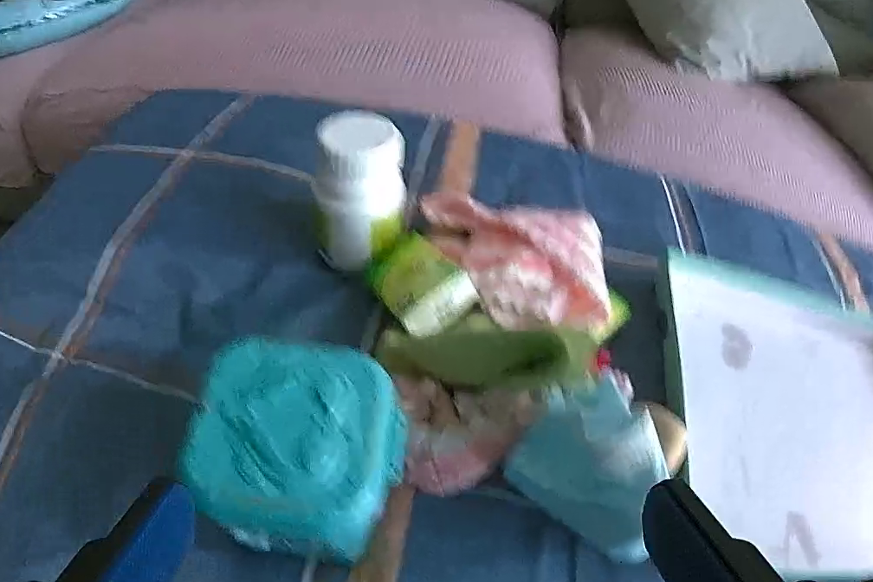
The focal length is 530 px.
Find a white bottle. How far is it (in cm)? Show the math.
Location: (362, 194)
Edge pixels: (314, 190), (405, 190)
Size in pixels = 405 - 314 = 91 px
Real size ≈ 5.7 cm
Depth = focal length · real size / size in pixels = 530 · 5.7 / 91 = 33.2 cm
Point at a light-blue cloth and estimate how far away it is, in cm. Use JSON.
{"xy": [592, 460], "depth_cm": 20.0}
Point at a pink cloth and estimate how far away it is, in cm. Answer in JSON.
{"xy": [742, 139], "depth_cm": 57.4}
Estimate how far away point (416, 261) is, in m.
0.326
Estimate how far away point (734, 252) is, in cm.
41.9
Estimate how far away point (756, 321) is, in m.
0.363
